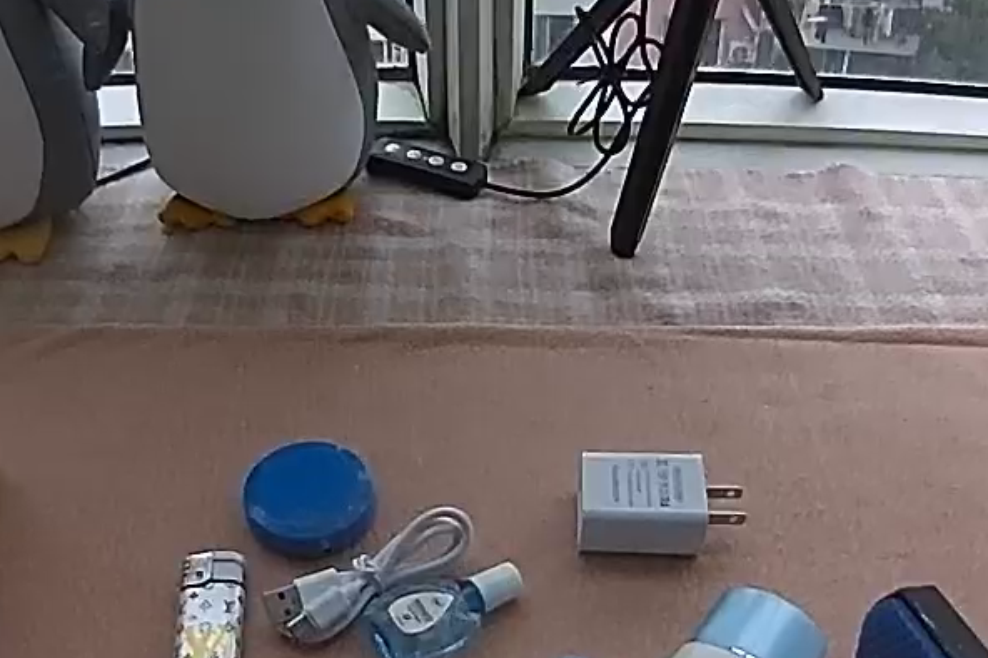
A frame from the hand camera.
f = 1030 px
Prompt: Would it be false to say the white charger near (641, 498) is to the left of the round blue lid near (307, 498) from the camera's view?
Response: yes

Prompt: Looking from the camera, should the label 'the patterned lighter is on the left of the white charger' be rejected?
Response: no

Prompt: If this photo were flipped upside down, would the round blue lid appear above the small blue dropper bottle near (428, 618)?
Response: no

Prompt: Which side of the small blue dropper bottle near (428, 618) is the inner side, facing the patterned lighter, in the image, left or right?
Response: left

Prompt: Would a line sliding down from the top of the photo reach the white charger before the small blue dropper bottle near (428, 618)?
Response: yes

